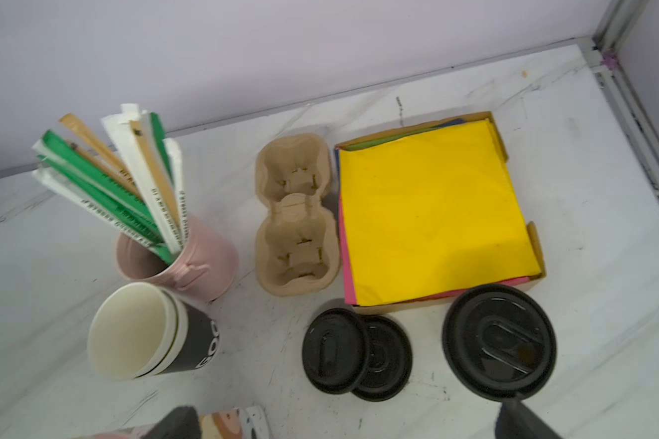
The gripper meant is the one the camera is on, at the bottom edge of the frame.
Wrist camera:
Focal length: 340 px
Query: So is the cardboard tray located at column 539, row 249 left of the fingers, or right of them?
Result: That's right.
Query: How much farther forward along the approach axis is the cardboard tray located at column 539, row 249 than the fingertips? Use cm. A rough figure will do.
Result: It's 25 centimeters.
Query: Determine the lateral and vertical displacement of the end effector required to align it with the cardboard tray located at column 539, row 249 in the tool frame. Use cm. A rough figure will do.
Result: It's 20 centimeters to the right and 9 centimeters down.
